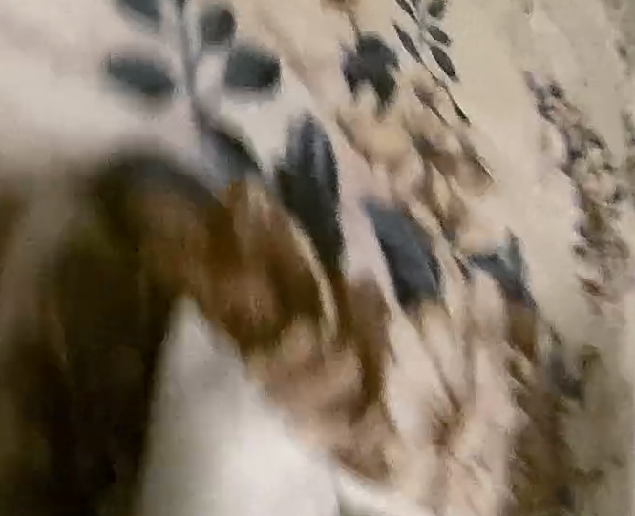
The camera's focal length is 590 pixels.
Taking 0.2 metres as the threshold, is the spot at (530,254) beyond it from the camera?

Yes.

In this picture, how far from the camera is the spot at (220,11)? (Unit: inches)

Approximately 7.8 inches.

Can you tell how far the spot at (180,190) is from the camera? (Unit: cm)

Approximately 16.5 centimetres.

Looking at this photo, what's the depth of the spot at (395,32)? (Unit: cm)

Approximately 28.0 centimetres.

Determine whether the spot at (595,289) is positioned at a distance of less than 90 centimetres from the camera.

Yes.

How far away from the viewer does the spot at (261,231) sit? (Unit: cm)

Approximately 18.3 centimetres.

